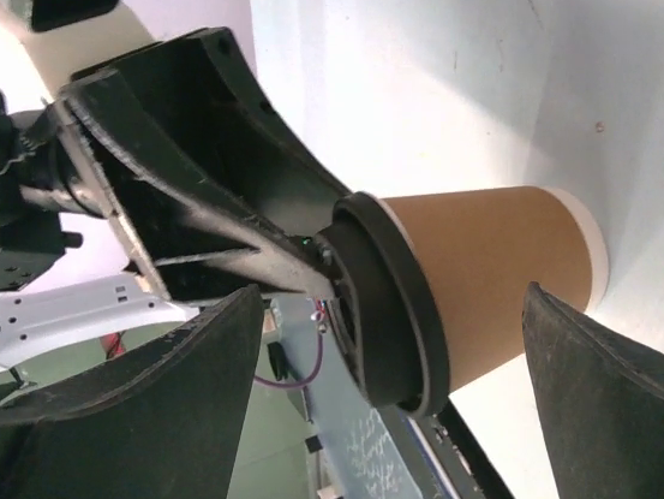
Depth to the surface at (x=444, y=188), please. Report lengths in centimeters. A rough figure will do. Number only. 32
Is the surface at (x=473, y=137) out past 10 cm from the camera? Yes.
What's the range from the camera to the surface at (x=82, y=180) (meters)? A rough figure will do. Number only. 0.25
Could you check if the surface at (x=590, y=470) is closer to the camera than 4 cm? No.
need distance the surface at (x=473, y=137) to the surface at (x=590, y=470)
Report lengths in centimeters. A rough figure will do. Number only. 21
